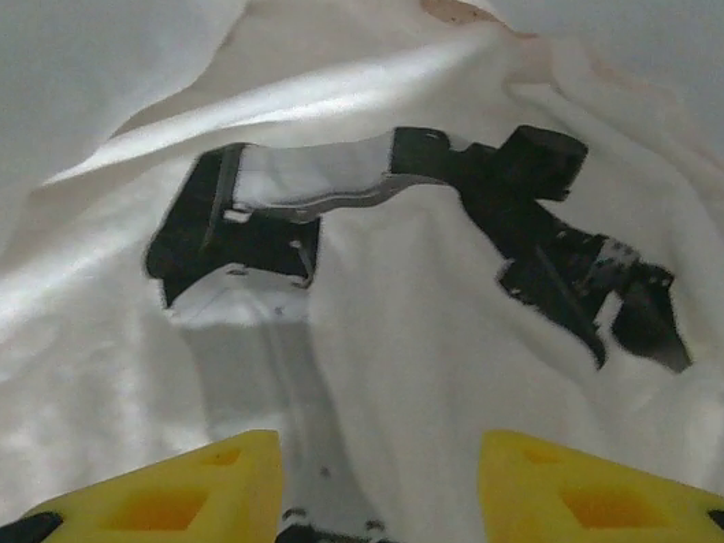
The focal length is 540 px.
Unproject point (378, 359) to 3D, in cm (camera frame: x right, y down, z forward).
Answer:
(0.6, 2.9, 18.1)

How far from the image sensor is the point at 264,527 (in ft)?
0.276

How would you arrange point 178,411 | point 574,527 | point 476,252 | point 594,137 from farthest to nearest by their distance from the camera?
point 594,137 > point 476,252 > point 178,411 > point 574,527

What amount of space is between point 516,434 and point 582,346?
115mm

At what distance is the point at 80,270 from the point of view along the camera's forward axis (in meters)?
0.191

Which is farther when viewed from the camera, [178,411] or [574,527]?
[178,411]

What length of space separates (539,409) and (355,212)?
100 mm

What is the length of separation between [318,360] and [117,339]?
6.6 cm

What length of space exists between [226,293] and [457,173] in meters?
0.109

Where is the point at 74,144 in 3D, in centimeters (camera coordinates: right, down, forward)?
(-11.7, -5.2, 21.8)

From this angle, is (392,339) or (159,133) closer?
(392,339)

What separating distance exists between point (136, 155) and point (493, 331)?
0.155 meters

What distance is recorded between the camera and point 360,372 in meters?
0.179

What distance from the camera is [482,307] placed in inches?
7.61

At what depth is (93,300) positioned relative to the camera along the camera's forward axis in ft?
0.613

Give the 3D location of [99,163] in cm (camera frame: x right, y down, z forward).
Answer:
(-10.4, -4.3, 21.2)

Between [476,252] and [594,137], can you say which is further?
[594,137]

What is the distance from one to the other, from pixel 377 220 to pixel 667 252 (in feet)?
0.400

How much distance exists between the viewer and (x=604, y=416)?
0.176 meters

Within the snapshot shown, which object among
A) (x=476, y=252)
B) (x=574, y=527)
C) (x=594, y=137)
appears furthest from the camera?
(x=594, y=137)

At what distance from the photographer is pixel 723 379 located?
0.192 meters

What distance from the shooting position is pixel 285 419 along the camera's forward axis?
0.549 feet

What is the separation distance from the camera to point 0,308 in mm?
179
